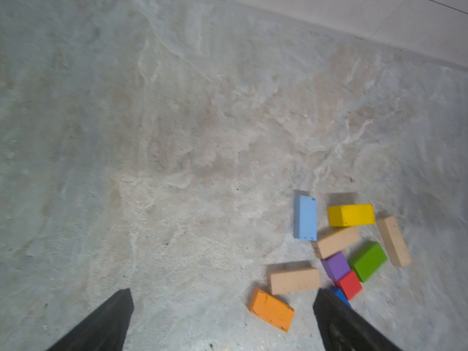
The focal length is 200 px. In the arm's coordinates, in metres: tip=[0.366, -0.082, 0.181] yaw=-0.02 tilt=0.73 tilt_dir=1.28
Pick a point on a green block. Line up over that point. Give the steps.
Green block: at (368, 260)
Where the gripper would land: (191, 260)
Offset right in the picture ≈ 0.270 m
Offset up in the picture ≈ -0.007 m
Picture right, in the arm's axes = (cos(yaw), sin(yaw)) = (cos(-0.02), sin(-0.02)) = (1.000, -0.020)
Picture up, in the arm's axes = (-sin(yaw), cos(yaw)) = (0.020, 1.000)
Move = offset right × picture right + offset up × picture up = 0.270 × (1.000, -0.020) + (-0.007) × (0.020, 1.000) = (0.270, -0.012) m
New position = tip + move = (0.366, -0.082) + (0.270, -0.012) = (0.636, -0.094) m
Distance to move = √(0.270² + (-0.012)²) = 0.270 m
Lined up to begin with (within 0.02 m)? 0.270 ≥ 0.02, so no
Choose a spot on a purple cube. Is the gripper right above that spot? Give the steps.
Purple cube: at (335, 265)
Where the gripper would land: (191, 260)
Offset right in the picture ≈ 0.209 m
Offset up in the picture ≈ -0.012 m
Picture right, in the arm's axes = (cos(yaw), sin(yaw)) = (cos(-0.02), sin(-0.02)) = (1.000, -0.020)
Picture up, in the arm's axes = (-sin(yaw), cos(yaw)) = (0.020, 1.000)
Move = offset right × picture right + offset up × picture up = 0.209 × (1.000, -0.020) + (-0.012) × (0.020, 1.000) = (0.209, -0.016) m
New position = tip + move = (0.366, -0.082) + (0.209, -0.016) = (0.575, -0.098) m
Distance to move = √(0.209² + (-0.016)²) = 0.210 m
Lined up (within 0.02 m)? 0.210 ≥ 0.02, so no
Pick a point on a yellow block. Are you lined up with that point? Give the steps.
Yellow block: at (349, 215)
Where the gripper would land: (191, 260)
Offset right in the picture ≈ 0.229 m
Offset up in the picture ≈ 0.056 m
Picture right, in the arm's axes = (cos(yaw), sin(yaw)) = (cos(-0.02), sin(-0.02)) = (1.000, -0.020)
Picture up, in the arm's axes = (-sin(yaw), cos(yaw)) = (0.020, 1.000)
Move = offset right × picture right + offset up × picture up = 0.229 × (1.000, -0.020) + 0.056 × (0.020, 1.000) = (0.230, 0.051) m
New position = tip + move = (0.366, -0.082) + (0.230, 0.051) = (0.596, -0.031) m
Distance to move = √(0.230² + 0.051²) = 0.236 m
Lined up (within 0.02 m)? 0.236 ≥ 0.02, so no
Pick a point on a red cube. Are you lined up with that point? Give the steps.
Red cube: at (349, 284)
Where the gripper would land: (191, 260)
Offset right in the picture ≈ 0.230 m
Offset up in the picture ≈ -0.037 m
Picture right, in the arm's axes = (cos(yaw), sin(yaw)) = (cos(-0.02), sin(-0.02)) = (1.000, -0.020)
Picture up, in the arm's axes = (-sin(yaw), cos(yaw)) = (0.020, 1.000)
Move = offset right × picture right + offset up × picture up = 0.230 × (1.000, -0.020) + (-0.037) × (0.020, 1.000) = (0.229, -0.042) m
New position = tip + move = (0.366, -0.082) + (0.229, -0.042) = (0.595, -0.124) m
Distance to move = √(0.229² + (-0.042)²) = 0.233 m
Lined up (within 0.02 m)? 0.233 ≥ 0.02, so no
